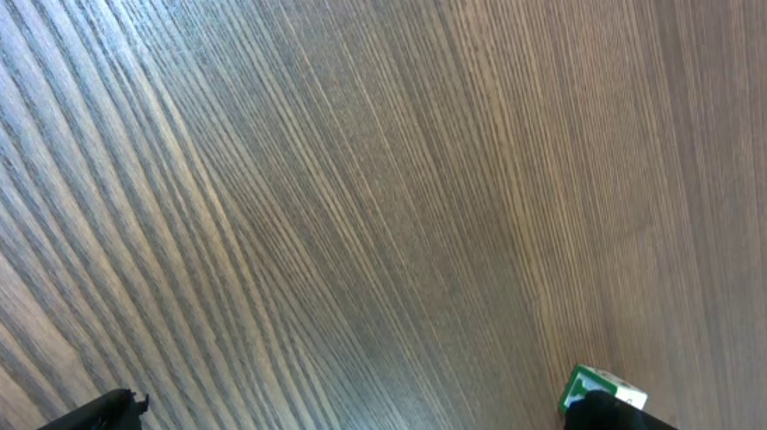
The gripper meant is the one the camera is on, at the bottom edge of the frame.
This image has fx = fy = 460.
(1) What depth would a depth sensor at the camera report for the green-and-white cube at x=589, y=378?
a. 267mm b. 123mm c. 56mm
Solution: a.
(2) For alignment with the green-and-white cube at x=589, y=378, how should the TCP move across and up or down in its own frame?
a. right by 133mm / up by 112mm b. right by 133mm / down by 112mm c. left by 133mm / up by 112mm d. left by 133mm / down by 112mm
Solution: b.
